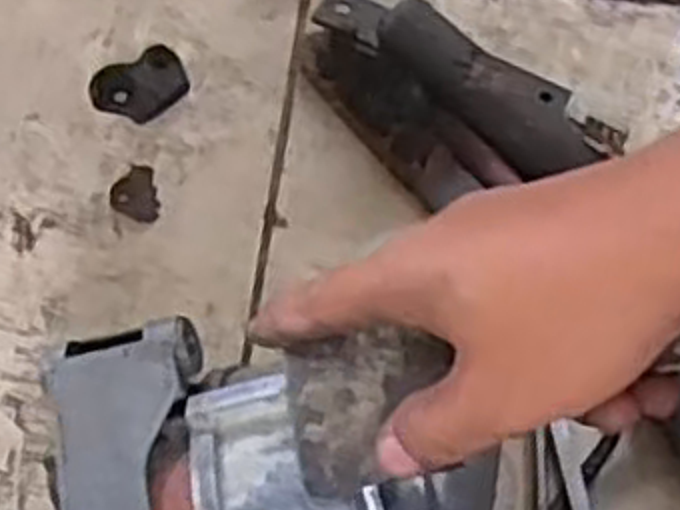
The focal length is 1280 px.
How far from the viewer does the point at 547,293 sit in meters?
0.338

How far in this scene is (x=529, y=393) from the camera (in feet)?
1.156

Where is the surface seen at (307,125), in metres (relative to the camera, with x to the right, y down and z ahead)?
(-0.019, -0.076, 0.745)

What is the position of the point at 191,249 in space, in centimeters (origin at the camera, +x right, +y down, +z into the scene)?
(-8.4, -0.3, 72.0)

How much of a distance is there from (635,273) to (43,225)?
1.545ft

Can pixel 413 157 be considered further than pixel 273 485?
Yes

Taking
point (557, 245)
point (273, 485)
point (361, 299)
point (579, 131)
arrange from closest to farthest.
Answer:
point (557, 245)
point (361, 299)
point (273, 485)
point (579, 131)

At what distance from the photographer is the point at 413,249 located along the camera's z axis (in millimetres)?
372

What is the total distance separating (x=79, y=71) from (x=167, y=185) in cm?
9.6

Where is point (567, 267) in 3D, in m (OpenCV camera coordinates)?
(0.060, 0.003, 0.334)

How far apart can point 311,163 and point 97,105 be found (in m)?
0.133

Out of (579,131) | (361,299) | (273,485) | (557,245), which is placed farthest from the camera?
(579,131)

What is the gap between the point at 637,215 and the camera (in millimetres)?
323

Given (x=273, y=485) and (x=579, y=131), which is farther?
(x=579, y=131)

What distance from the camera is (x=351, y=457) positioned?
420mm

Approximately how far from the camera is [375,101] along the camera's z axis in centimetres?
71.1

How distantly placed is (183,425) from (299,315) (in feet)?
0.255

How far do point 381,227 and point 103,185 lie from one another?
6.38 inches

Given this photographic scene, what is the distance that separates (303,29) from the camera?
2.520 ft

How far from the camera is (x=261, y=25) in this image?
2.581 ft

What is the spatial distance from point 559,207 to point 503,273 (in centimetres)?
2.3

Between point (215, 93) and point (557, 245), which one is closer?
point (557, 245)

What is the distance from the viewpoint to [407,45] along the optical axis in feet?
2.336
